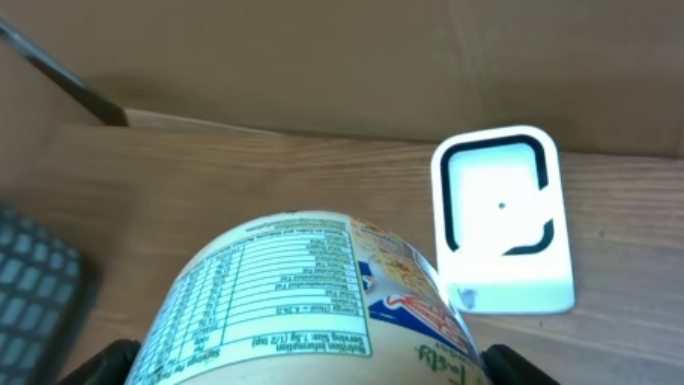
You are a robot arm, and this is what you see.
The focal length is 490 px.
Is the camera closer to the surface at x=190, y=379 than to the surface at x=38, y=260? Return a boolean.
True

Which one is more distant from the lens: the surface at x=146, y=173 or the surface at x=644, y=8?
The surface at x=146, y=173.

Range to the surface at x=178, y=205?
~0.606m.

